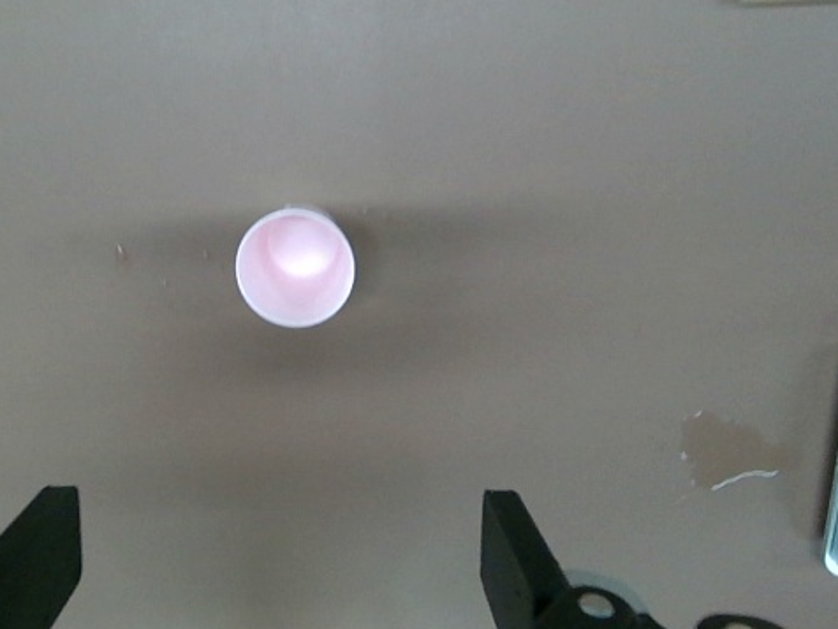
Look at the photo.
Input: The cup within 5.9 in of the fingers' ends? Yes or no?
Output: No.
